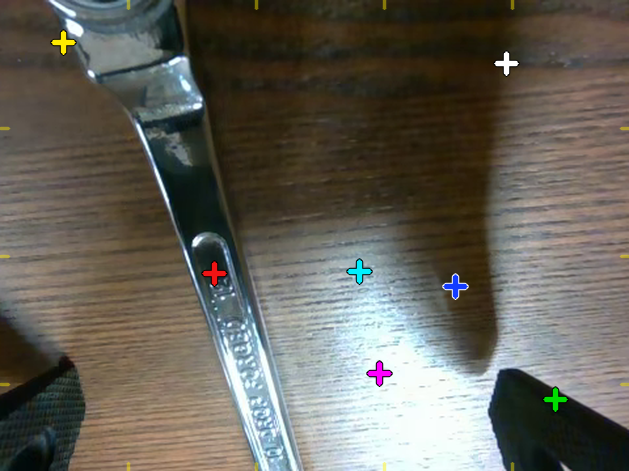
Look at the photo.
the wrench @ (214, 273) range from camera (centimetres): 8.0
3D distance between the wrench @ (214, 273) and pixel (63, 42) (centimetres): 4.5
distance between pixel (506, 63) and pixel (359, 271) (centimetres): 4.4
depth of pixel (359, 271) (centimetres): 8.7
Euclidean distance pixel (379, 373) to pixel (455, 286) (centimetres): 2.9
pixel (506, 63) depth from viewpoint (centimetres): 6.9
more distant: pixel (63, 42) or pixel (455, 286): pixel (455, 286)
